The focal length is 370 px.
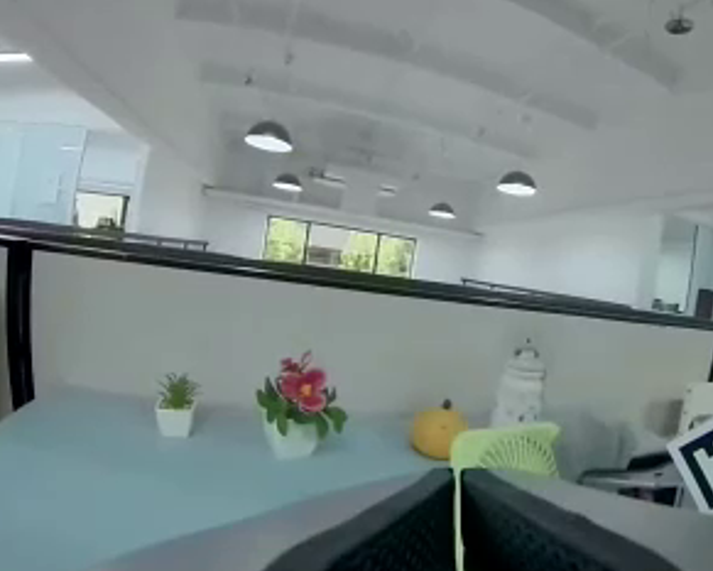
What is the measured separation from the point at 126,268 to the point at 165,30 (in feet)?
14.310

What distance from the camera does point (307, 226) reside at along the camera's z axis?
19.695 ft

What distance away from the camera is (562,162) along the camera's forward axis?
490.5 cm

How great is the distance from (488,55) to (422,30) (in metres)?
0.779

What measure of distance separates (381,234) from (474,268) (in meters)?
1.624

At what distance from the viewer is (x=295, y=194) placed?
606.5cm

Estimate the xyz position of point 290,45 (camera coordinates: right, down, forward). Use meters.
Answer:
(-0.854, -2.700, 3.883)

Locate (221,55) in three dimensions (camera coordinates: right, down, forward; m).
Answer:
(-1.755, -2.775, 4.188)

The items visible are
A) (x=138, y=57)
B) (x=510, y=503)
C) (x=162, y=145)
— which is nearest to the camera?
(x=510, y=503)

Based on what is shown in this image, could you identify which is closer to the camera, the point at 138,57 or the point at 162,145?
the point at 138,57

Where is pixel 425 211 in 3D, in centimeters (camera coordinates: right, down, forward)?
(111.6, -124.1, 605.1)

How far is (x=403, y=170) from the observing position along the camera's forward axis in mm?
6050

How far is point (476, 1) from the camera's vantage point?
2.813m

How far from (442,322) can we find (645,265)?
4.751 m

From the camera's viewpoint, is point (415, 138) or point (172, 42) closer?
point (172, 42)

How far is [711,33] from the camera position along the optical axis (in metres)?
1.949

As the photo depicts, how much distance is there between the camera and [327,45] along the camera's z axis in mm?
3704

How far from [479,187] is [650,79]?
3234 mm

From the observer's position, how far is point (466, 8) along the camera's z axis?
9.622ft

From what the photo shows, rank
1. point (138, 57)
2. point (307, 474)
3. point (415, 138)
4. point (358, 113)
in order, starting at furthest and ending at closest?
point (415, 138)
point (358, 113)
point (138, 57)
point (307, 474)

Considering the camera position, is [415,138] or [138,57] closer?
[138,57]

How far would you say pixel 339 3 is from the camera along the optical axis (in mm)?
3250

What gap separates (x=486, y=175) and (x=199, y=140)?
4465mm
